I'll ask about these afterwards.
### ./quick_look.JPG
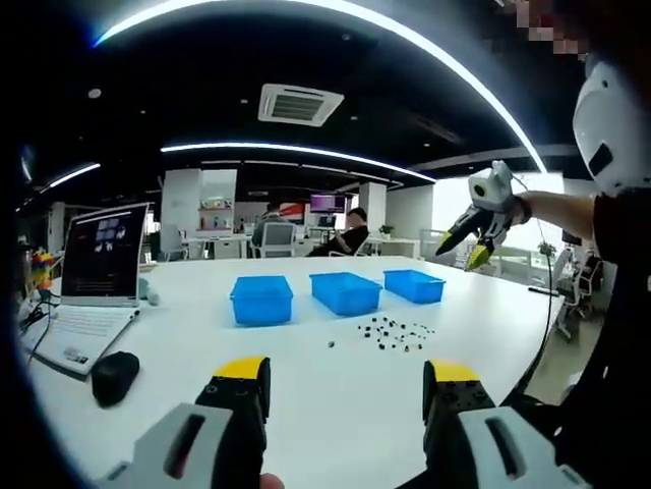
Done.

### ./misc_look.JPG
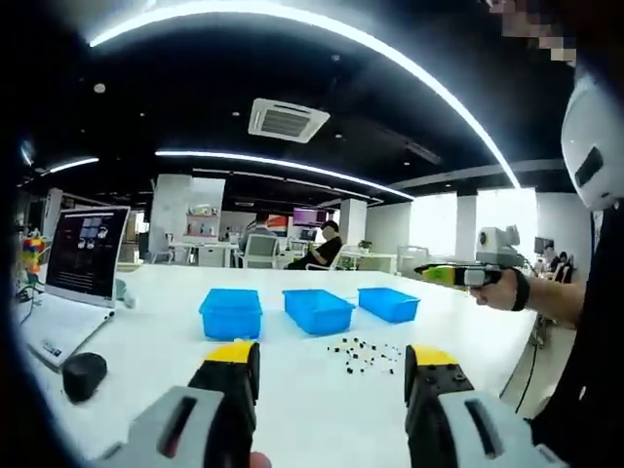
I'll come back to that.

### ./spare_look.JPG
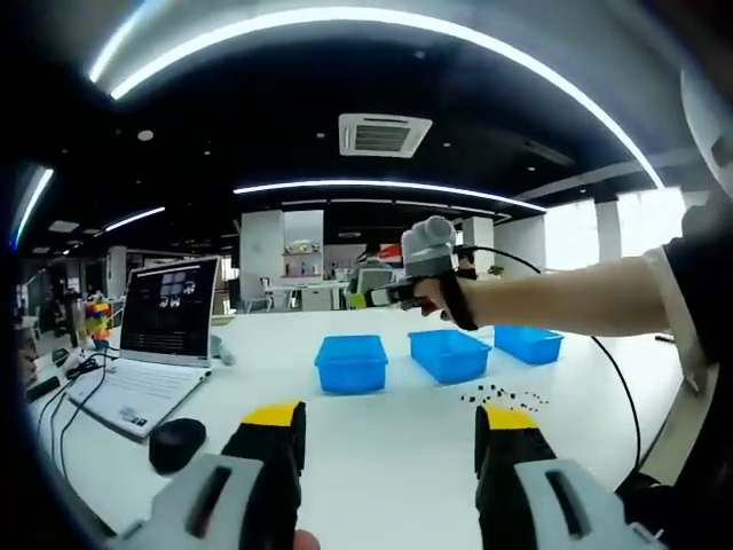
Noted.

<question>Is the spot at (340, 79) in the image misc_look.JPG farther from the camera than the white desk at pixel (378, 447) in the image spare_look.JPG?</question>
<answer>yes</answer>
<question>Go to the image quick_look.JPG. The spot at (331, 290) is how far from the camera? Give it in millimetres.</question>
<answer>457 mm</answer>
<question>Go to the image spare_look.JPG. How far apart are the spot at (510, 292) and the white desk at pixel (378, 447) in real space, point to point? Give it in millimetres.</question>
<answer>232 mm</answer>
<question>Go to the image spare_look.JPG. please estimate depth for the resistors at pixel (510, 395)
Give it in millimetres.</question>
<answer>328 mm</answer>
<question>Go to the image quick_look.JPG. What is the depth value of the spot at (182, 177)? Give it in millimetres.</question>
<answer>3777 mm</answer>
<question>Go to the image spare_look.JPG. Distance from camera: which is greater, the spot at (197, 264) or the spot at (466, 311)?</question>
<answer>the spot at (197, 264)</answer>
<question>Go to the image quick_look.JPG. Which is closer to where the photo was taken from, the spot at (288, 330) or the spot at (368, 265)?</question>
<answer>the spot at (288, 330)</answer>
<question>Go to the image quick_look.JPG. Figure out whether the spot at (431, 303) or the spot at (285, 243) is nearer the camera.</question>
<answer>the spot at (431, 303)</answer>
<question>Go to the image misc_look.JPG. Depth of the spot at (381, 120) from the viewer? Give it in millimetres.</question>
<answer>2208 mm</answer>
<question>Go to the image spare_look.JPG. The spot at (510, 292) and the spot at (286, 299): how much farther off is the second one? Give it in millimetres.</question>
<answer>3325 mm</answer>
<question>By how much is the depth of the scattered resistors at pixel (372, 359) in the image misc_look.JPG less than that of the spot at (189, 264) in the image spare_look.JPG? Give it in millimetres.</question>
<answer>120 mm</answer>
